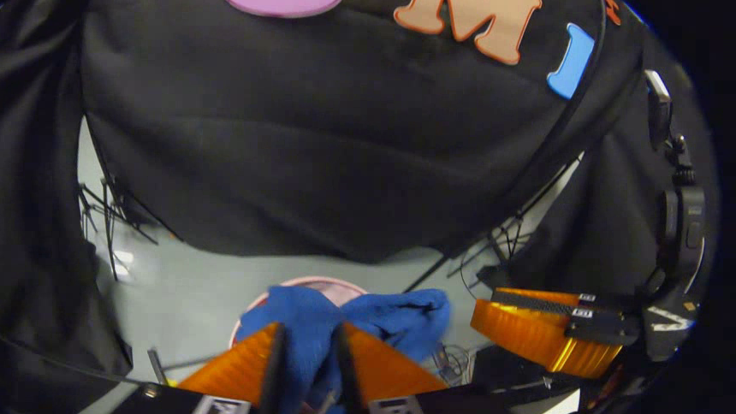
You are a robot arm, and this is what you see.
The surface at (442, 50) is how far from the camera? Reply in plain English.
About 482 mm from the camera.

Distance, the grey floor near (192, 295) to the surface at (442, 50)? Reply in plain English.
approx 1268 mm

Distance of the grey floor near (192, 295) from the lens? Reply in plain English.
The grey floor near (192, 295) sits about 910 mm away.

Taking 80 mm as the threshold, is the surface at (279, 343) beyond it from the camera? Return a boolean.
True

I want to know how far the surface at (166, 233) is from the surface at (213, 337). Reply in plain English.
I'd say 573 mm.

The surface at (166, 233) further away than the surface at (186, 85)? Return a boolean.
True

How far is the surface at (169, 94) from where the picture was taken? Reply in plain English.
It's roughly 462 mm from the lens.

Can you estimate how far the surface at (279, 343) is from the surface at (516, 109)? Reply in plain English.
~742 mm

